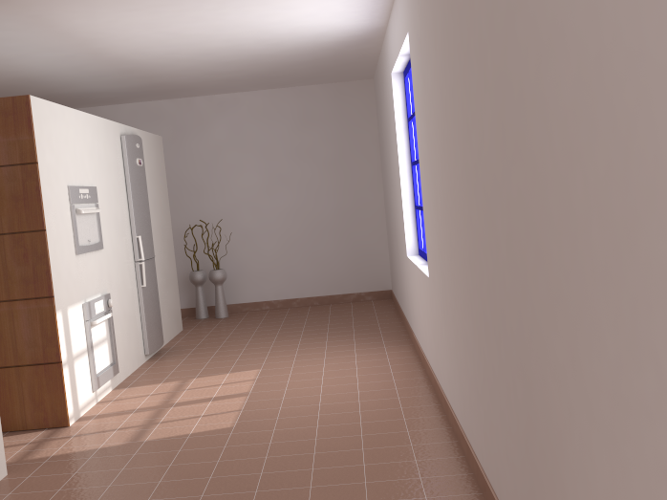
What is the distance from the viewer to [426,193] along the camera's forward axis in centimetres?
469

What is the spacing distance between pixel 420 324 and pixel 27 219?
106 inches

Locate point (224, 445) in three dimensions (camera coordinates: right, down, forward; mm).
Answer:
(-573, 1022, 4413)

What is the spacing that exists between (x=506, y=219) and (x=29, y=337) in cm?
356

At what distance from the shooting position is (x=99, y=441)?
15.4 feet

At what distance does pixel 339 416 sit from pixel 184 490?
1.26 metres

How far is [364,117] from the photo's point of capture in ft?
31.6

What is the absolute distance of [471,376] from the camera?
3500mm

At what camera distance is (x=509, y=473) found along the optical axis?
2.77 m

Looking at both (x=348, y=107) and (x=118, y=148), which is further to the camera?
(x=348, y=107)

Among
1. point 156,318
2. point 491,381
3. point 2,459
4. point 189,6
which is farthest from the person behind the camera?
point 156,318

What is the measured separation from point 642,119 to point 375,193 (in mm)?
8409

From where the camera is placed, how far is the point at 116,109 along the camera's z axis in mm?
9652

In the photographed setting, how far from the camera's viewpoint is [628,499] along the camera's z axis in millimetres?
1523

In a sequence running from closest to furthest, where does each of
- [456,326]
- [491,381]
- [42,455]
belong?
1. [491,381]
2. [456,326]
3. [42,455]

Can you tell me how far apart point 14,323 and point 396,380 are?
2419mm

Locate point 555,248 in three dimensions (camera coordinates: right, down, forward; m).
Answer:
(0.49, 0.00, 1.89)

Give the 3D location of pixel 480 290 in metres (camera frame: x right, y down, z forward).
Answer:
(0.53, 0.14, 3.06)

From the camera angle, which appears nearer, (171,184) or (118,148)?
(118,148)

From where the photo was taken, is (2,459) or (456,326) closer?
(456,326)

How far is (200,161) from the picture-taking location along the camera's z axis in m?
9.68

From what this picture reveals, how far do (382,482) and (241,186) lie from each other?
643cm

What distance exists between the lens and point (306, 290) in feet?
32.0
